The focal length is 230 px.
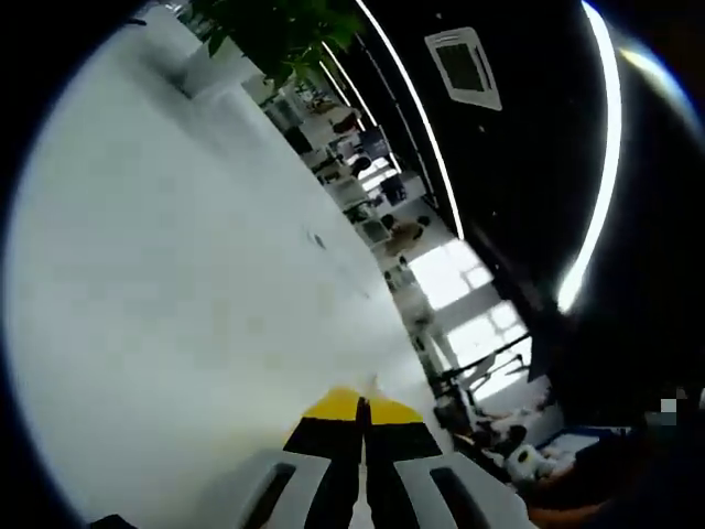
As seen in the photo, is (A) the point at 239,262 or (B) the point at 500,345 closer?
(A) the point at 239,262

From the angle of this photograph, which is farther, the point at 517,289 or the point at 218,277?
the point at 517,289

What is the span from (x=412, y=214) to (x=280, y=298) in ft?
21.685

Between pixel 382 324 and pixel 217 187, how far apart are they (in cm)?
58.5

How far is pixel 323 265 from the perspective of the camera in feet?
1.606

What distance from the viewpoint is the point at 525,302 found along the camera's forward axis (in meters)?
3.940

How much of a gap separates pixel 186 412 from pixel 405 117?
562.5cm

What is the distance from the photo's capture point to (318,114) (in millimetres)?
1972

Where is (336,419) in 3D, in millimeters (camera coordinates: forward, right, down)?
(80, -11, 51)

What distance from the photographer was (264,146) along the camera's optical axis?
1.642 feet

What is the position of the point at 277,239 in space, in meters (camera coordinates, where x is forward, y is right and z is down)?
(0.346, -0.138, -0.076)

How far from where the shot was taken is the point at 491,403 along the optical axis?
3624mm

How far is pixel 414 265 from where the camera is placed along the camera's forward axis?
5.682 m

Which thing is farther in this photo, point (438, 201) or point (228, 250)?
point (438, 201)

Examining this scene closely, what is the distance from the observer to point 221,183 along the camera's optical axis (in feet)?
0.846

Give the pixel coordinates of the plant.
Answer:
(275, 33)

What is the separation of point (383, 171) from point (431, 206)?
5.590 ft

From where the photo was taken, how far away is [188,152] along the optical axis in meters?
0.200
